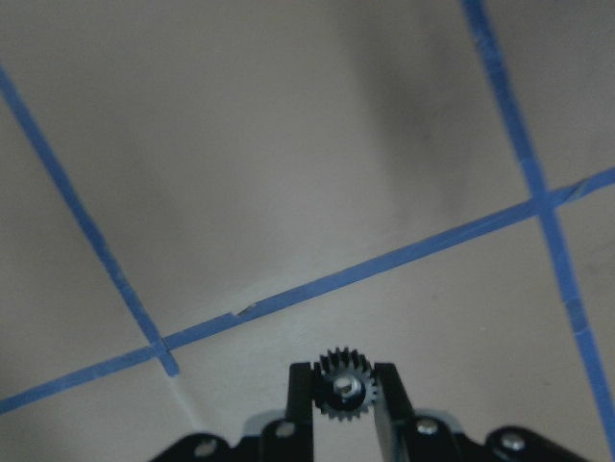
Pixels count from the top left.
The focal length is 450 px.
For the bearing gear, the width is 2 cm.
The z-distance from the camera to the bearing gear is 14 cm.
